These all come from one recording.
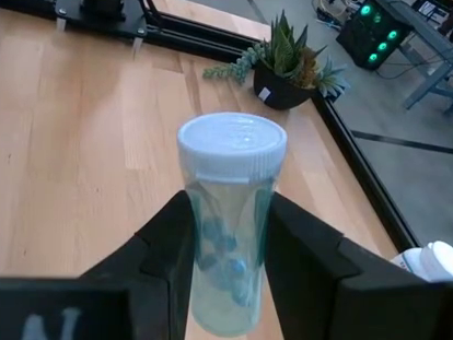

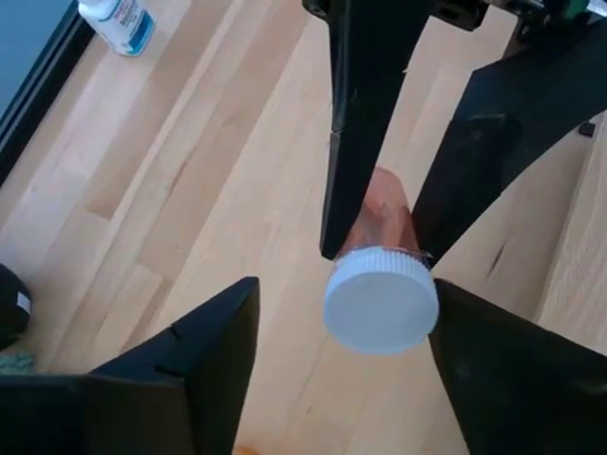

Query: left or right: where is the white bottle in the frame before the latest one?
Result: right
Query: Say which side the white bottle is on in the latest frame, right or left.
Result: left
